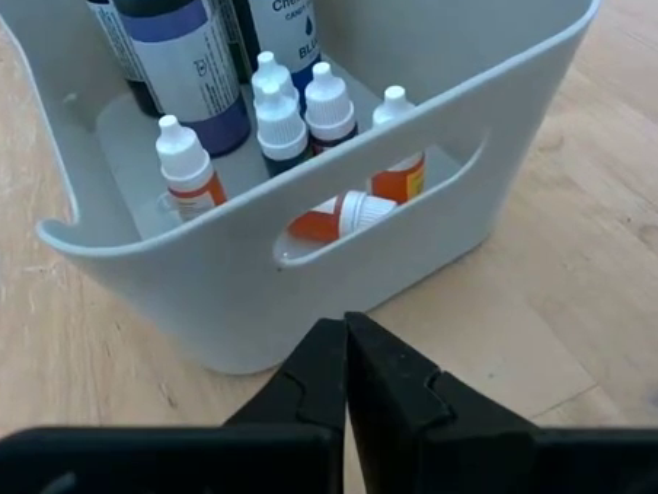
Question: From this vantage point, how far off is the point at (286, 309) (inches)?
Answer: 5.0

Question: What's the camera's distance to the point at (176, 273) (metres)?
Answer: 0.094

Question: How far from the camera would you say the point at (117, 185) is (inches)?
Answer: 8.0

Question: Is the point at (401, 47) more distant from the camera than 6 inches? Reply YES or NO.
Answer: YES

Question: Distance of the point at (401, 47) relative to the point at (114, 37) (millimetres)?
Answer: 123

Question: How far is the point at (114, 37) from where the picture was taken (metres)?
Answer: 0.198

